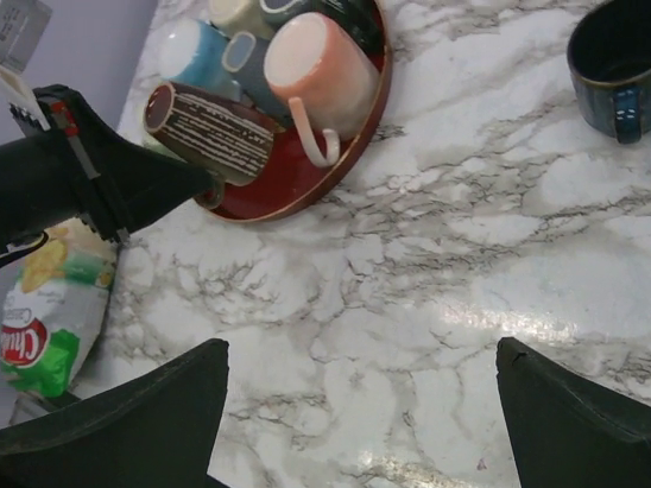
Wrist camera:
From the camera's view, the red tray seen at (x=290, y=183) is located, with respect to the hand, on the left.
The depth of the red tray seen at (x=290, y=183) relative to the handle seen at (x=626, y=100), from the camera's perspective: farther.
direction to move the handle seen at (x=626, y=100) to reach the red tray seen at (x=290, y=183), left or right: left
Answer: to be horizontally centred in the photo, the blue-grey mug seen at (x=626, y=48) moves left.
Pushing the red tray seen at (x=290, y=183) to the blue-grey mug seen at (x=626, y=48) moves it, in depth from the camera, closer
